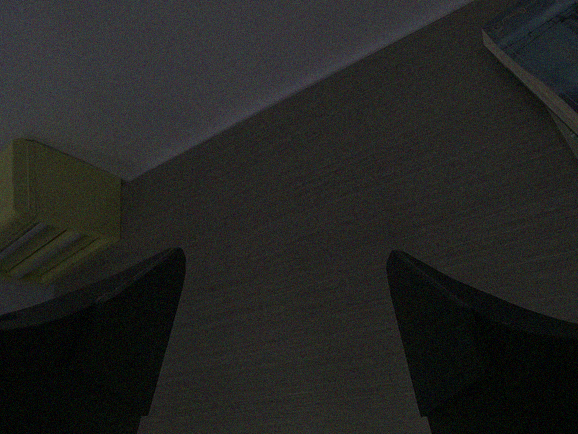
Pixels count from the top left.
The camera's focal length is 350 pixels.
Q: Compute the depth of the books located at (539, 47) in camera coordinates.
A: Approx. 33.5 cm.
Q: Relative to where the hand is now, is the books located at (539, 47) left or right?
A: Right.
